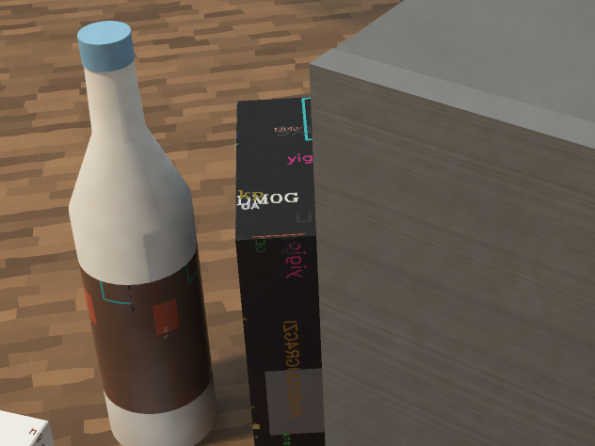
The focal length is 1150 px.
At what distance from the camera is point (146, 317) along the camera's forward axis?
716 millimetres

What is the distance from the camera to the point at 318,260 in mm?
478

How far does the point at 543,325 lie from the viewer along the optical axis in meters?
0.421

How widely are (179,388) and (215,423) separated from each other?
6.4 centimetres

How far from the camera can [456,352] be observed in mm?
456

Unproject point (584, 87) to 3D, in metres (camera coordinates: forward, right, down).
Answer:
(0.403, 0.101, -0.048)

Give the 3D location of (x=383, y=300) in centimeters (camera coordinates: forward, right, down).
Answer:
(46.7, 3.5, 3.2)

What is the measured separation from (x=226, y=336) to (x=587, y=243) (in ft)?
1.723

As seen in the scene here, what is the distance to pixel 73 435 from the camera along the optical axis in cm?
80.7

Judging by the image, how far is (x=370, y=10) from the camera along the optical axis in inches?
53.11

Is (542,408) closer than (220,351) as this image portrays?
Yes

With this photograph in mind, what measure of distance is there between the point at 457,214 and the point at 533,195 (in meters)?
0.035

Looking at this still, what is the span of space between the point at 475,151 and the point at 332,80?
0.201 feet

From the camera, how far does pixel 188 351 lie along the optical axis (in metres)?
0.748

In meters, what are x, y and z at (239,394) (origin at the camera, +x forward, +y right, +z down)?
(0.832, -0.042, 0.125)

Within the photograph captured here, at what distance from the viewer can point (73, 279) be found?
0.952 m

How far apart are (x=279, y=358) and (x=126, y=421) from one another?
5.99 inches

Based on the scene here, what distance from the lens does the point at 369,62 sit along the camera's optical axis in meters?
0.424

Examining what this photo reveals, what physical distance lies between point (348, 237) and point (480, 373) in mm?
75
